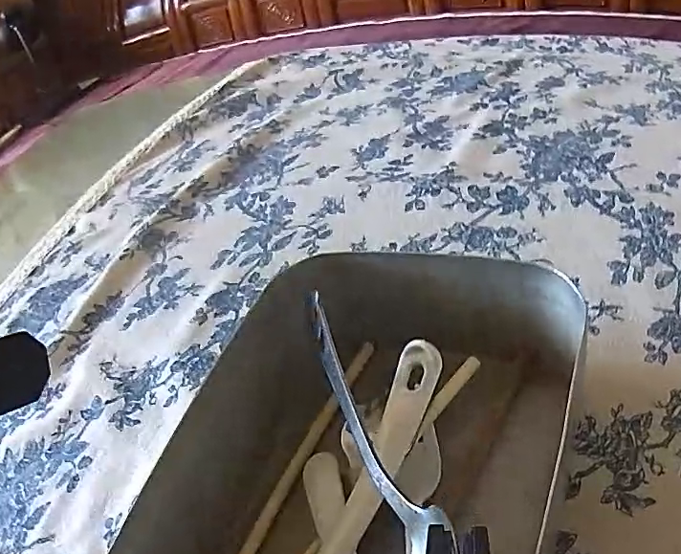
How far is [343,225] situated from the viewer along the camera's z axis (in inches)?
14.15

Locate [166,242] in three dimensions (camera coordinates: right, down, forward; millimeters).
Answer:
(-124, -28, 410)

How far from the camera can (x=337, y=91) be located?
0.560m

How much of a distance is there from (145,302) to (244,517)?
188 millimetres

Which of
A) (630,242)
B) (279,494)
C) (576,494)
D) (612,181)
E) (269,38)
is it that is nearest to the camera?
(576,494)

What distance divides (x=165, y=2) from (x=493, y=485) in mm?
1707

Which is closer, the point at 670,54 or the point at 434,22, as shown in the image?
the point at 670,54

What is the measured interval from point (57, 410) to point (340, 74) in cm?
42.3

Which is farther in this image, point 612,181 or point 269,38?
point 269,38

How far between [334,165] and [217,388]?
0.260 meters

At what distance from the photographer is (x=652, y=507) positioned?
0.169m

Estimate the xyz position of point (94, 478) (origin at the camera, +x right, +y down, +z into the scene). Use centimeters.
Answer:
(-12.2, 8.9, 25.5)

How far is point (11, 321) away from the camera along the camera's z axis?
1.323 feet

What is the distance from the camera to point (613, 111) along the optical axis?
40.6cm

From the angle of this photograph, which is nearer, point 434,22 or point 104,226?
point 104,226

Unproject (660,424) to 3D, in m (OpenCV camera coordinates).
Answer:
(0.120, 0.053, 0.194)

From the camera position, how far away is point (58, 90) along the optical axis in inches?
65.04

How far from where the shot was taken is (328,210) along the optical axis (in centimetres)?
37.6

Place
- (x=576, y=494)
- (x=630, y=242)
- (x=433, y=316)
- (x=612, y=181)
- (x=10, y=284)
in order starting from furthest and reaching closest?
(x=10, y=284) > (x=612, y=181) > (x=630, y=242) > (x=433, y=316) > (x=576, y=494)

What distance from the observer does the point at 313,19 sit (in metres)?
1.369

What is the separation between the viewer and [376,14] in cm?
129.4

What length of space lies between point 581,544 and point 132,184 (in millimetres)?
486

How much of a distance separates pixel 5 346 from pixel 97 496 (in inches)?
5.57
